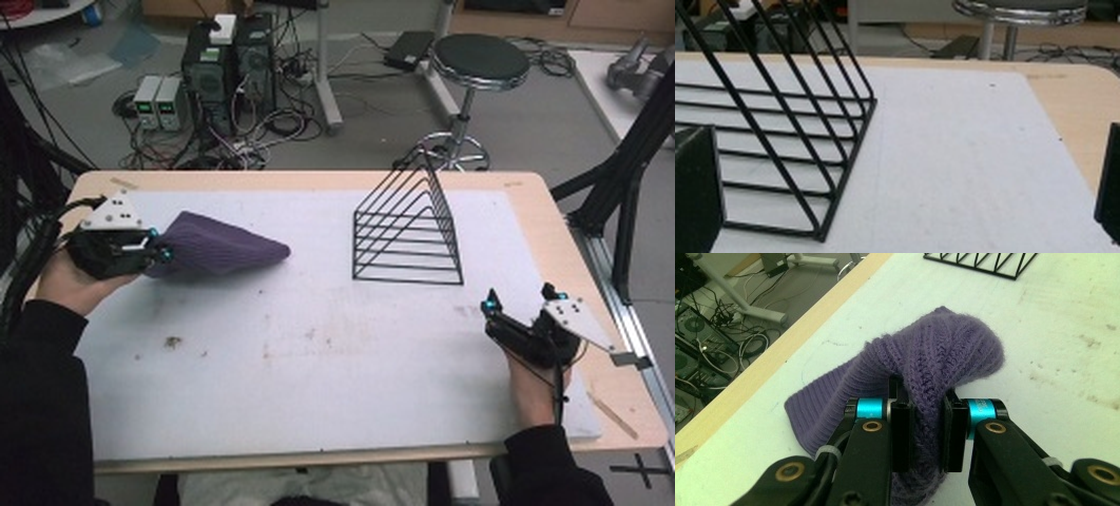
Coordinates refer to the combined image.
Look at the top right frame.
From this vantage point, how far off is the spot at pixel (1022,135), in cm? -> 31.2 cm
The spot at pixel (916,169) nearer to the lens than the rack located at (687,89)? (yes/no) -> Yes
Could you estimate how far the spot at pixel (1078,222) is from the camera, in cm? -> 23.4 cm
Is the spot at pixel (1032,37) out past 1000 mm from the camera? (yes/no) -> Yes
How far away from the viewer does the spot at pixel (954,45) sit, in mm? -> 2365 mm
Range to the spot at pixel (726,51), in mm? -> 1520 mm
